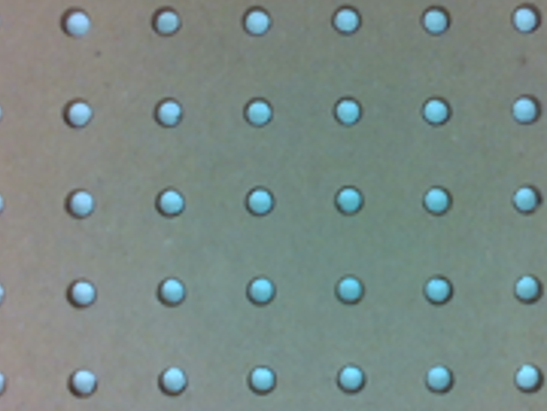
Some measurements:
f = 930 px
The picture puts the spot at pixel <433, 305> at a depth of 26.0 centimetres.
In this image, the depth of the spot at pixel <287, 141> is roughly 26.5 centimetres.
From where the picture was taken, the spot at pixel <253, 56> is about 26.7 centimetres away.
From where the picture was taken, the spot at pixel <475, 305> is about 25.9 centimetres away.
Measured from the camera, the spot at pixel <381, 363> is 26.1 centimetres away.
